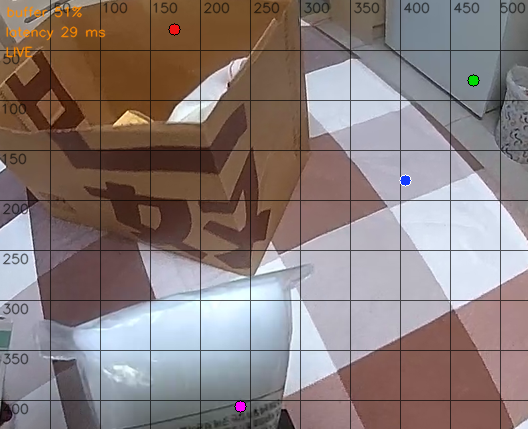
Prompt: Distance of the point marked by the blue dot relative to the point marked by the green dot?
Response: 1299 mm.

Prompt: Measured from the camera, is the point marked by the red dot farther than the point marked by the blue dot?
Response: No.

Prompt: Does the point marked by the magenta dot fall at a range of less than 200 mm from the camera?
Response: Yes.

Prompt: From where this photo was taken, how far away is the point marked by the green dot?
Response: 1347 mm.

